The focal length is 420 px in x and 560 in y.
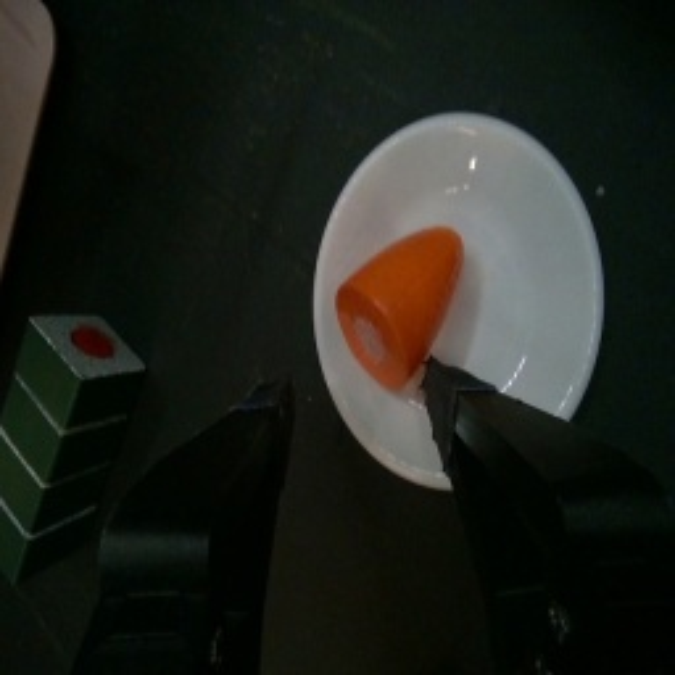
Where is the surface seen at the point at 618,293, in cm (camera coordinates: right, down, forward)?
(9.0, -1.1, 13.1)

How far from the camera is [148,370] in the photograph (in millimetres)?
205

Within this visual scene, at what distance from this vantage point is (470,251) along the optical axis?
0.145m

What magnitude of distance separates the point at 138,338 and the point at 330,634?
139 millimetres

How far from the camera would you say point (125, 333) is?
0.210 m

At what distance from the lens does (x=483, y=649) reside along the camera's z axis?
0.148 meters

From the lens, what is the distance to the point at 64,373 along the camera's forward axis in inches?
6.92

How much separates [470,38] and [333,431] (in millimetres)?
121

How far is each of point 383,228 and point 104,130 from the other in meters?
0.160

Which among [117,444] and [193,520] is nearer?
[193,520]

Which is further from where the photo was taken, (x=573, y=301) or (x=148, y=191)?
(x=148, y=191)

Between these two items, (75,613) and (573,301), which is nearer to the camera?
(573,301)

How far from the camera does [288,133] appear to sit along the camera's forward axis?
175 millimetres

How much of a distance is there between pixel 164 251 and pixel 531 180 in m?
0.161

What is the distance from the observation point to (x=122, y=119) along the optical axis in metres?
0.210

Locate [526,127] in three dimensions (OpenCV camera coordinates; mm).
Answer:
(65, -54, 141)

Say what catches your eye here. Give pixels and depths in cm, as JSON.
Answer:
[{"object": "white plate", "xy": [541, 251], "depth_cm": 13.5}]

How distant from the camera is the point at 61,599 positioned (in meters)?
0.232
